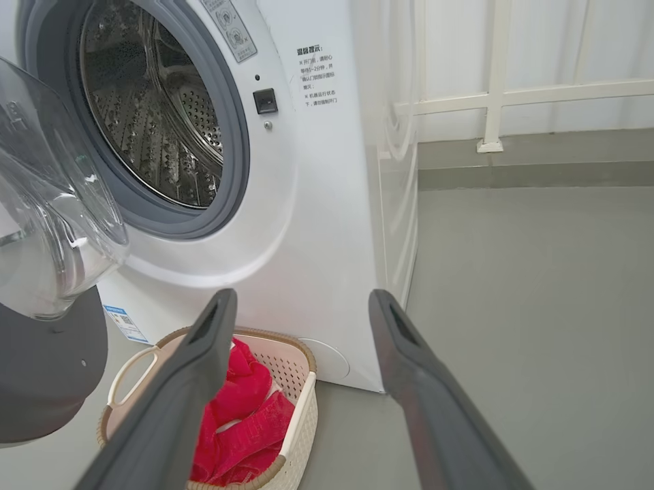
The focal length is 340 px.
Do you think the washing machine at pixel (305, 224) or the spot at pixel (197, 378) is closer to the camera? The spot at pixel (197, 378)
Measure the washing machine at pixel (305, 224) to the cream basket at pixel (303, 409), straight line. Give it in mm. About 231 mm
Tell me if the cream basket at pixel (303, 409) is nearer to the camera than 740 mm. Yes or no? Yes
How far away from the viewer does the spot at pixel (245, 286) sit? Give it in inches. About 19.2 in
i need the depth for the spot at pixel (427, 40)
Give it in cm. About 117.6 cm
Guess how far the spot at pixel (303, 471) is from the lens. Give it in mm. About 451 mm
